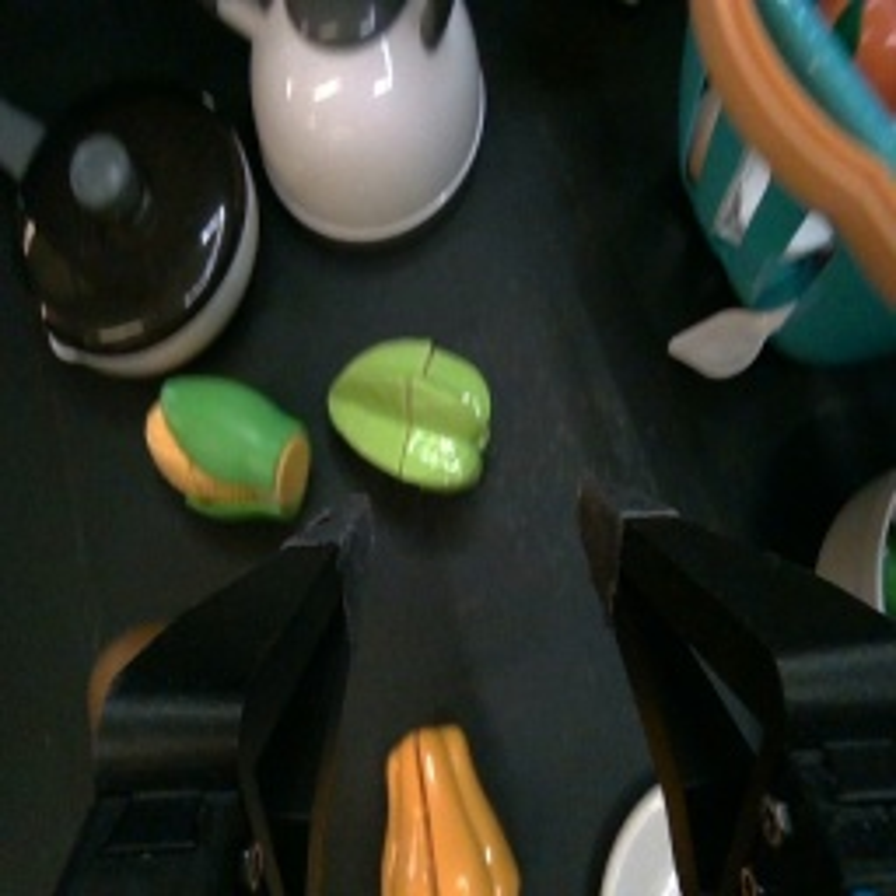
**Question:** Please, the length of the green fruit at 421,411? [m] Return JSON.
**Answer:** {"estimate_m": 0.070}

